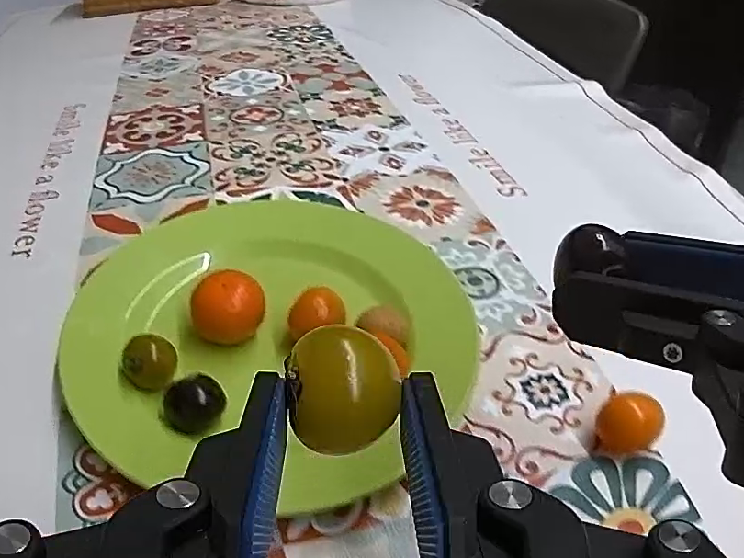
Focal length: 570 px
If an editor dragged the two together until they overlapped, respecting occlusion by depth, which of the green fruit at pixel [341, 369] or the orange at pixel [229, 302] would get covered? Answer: The orange.
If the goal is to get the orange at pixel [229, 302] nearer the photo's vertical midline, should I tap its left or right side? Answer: Left.
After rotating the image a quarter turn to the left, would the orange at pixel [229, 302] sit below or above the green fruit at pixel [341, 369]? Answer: Below.
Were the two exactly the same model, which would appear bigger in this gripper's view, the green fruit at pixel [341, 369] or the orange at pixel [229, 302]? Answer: The green fruit.
